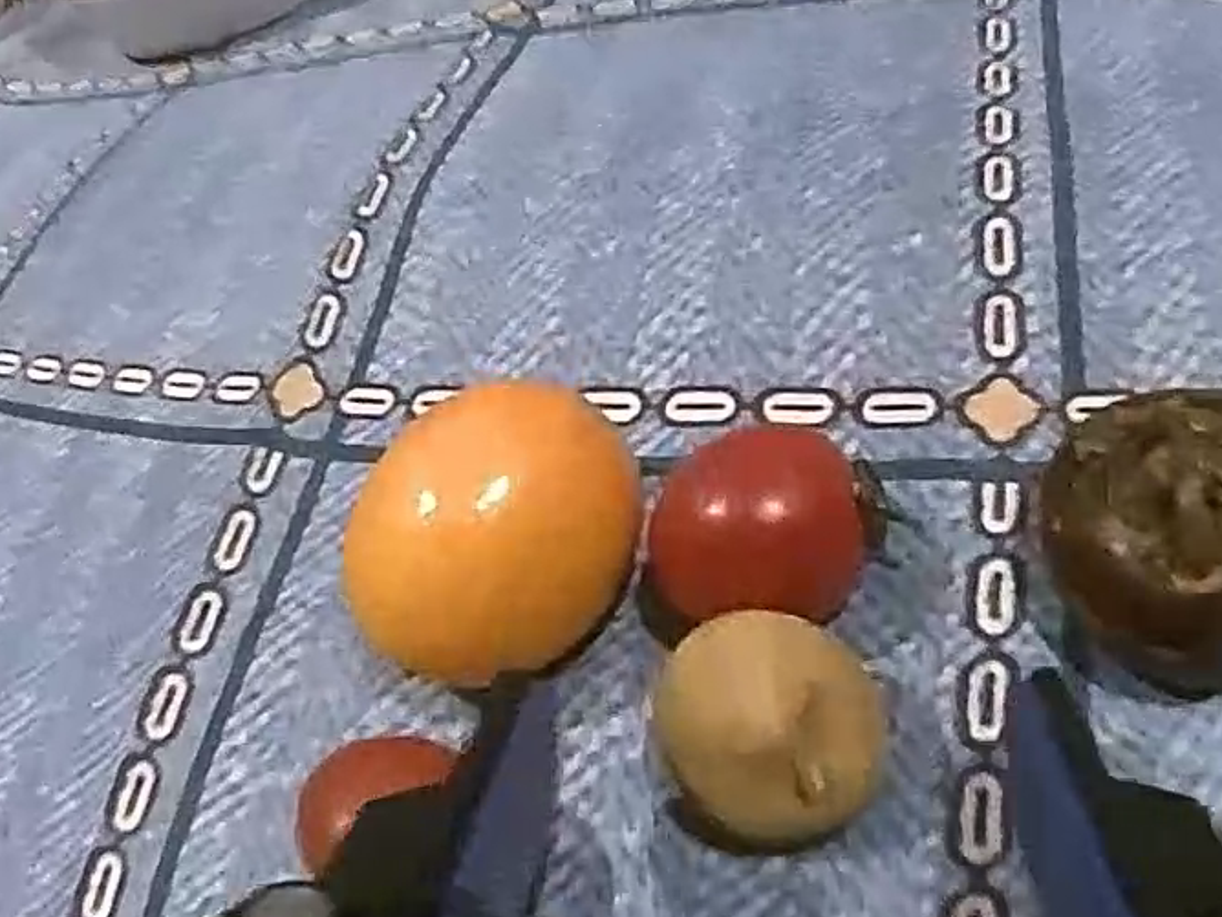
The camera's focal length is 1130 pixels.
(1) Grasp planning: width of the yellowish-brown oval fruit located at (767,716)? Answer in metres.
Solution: It measures about 0.027 metres.
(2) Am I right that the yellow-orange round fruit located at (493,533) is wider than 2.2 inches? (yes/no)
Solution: No
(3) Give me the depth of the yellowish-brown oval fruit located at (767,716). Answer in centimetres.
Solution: It's roughly 12.3 centimetres from the lens.
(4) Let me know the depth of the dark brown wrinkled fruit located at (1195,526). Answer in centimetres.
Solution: Around 13.0 centimetres.
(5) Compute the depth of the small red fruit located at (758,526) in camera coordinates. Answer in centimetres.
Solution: The small red fruit located at (758,526) sits about 14.0 centimetres away.
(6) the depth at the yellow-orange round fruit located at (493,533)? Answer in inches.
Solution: 5.4 inches.
